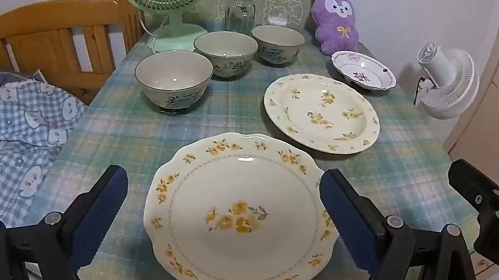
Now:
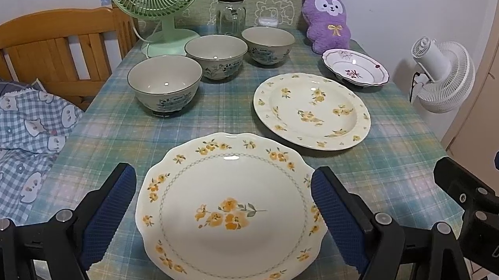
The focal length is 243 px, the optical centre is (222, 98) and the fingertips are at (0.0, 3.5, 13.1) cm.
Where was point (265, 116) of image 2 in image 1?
[276, 117]
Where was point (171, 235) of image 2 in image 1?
[180, 238]
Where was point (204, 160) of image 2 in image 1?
[215, 160]
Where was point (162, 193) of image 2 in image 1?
[171, 194]
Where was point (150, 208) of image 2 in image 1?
[158, 210]
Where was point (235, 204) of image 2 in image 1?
[246, 207]
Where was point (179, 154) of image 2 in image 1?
[189, 153]
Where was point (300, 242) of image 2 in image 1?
[312, 247]
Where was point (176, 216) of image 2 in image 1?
[186, 219]
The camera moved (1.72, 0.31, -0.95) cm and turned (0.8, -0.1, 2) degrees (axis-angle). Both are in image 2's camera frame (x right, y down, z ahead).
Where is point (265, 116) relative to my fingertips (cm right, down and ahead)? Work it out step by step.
Match in image 1: (276, 117)
Lens distortion: too large to triangulate
Depth by eye: about 36.1 cm
Right of the camera = (x - centre x) * depth / focal length = (265 - 222) * 36.1 / 243 = 6.4 cm
Down from the camera = (y - centre y) * depth / focal length = (116 - 98) * 36.1 / 243 = 2.7 cm
Offset = (right, down, depth) - fingertips = (6.4, 2.7, 36.1) - (0.0, 3.5, 13.1) = (6.4, -0.8, 23.0) cm
Between the fingers? no
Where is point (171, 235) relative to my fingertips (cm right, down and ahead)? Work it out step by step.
Match in image 1: (180, 238)
Lens distortion: too large to triangulate
Depth by eye: about 22.8 cm
Right of the camera: about -5.5 cm
Down from the camera: about 14.7 cm
Offset = (right, down, depth) - fingertips = (-5.5, 14.7, 22.8) - (0.0, 3.5, 13.1) = (-5.5, 11.2, 9.7) cm
Between the fingers? no
